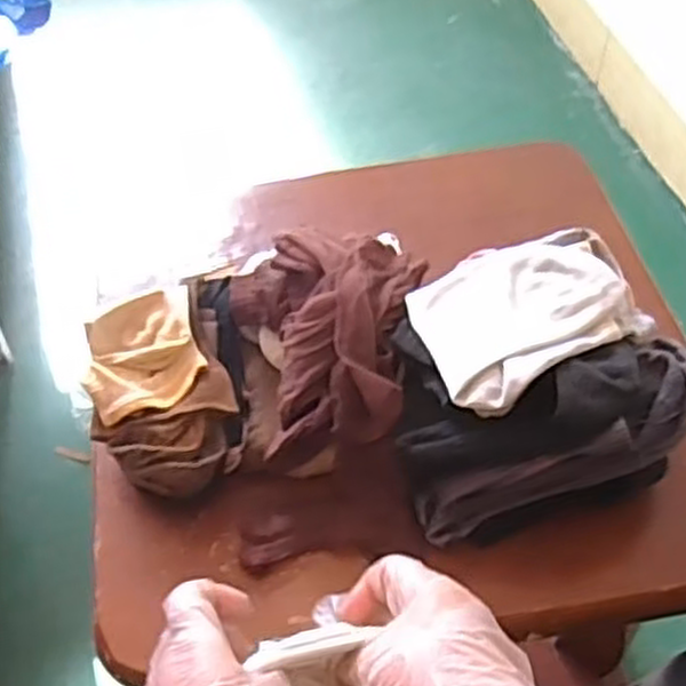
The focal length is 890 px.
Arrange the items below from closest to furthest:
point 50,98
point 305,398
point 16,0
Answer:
1. point 305,398
2. point 16,0
3. point 50,98

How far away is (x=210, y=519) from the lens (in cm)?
61.6

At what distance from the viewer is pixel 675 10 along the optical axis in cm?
135.7

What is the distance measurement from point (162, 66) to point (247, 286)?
114.5 centimetres

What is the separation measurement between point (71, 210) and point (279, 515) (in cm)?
95.6

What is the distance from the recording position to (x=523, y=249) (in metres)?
0.630

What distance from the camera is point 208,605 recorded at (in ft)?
1.534

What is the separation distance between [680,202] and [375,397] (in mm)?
989

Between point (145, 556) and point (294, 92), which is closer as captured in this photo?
point (145, 556)

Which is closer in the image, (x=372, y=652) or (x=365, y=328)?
(x=372, y=652)

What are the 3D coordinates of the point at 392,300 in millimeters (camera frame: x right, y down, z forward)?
(34, -30, 618)

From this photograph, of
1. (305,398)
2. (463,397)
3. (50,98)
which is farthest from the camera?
(50,98)

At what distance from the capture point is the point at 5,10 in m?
1.101

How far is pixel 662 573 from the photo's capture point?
605mm

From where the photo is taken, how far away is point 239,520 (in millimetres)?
612

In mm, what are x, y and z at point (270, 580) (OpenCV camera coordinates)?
(-49, 159, 590)

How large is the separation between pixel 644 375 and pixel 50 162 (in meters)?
1.170

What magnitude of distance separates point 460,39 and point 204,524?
1.332 m

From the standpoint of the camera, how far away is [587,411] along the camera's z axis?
53.5 centimetres

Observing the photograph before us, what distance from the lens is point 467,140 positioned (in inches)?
58.75

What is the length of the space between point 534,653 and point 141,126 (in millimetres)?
1111

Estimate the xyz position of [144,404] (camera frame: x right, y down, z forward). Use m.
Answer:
(-0.137, 0.042, 0.610)

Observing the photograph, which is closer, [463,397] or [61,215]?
[463,397]
